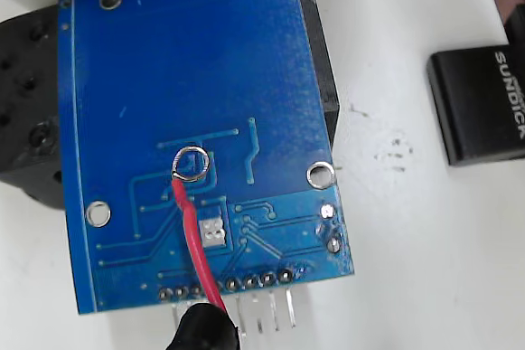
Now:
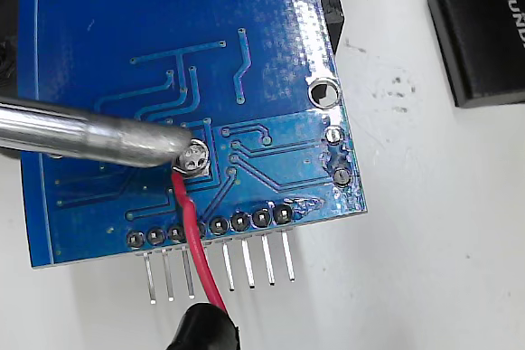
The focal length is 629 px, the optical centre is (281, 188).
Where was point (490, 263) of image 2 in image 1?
[475, 305]
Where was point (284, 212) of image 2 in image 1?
[285, 275]
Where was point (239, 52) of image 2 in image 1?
[249, 139]
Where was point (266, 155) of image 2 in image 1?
[271, 227]
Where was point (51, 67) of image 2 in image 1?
[90, 147]
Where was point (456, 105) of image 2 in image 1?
[449, 164]
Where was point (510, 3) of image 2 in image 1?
[502, 68]
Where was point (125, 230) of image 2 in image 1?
[156, 286]
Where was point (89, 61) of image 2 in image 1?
[123, 144]
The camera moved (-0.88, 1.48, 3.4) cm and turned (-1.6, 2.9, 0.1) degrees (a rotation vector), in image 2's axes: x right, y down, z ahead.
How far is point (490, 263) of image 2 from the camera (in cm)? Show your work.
In image 1: (475, 305)
Lens distortion: too large to triangulate
Depth by eye ≈ 22.9 cm
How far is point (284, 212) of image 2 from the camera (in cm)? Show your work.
In image 1: (285, 275)
Lens distortion: small
Without the rotation = (285, 275) rotated by (1.6, -2.9, -0.1) degrees = (253, 257)
Parallax in y = 257 - 212 = 45 px
Pixels from centre = 257 - 188 = 69 px
Depth = (focal length · move down - pixels from centre · move ahead) / parallax = (629 · 1.48 - 69 · 3.4) / 45 = (930.92 - 234.6) / 45 = 696.32 / 45 = 15.5 cm
